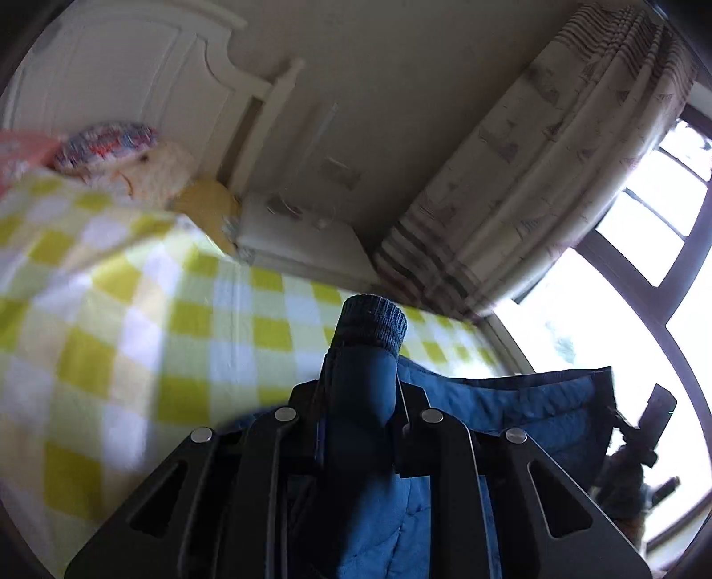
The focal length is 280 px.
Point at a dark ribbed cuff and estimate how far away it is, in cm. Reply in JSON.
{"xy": [372, 320], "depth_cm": 10.5}
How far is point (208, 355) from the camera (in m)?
0.282
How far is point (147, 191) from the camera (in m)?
0.526
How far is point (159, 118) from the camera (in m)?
0.625
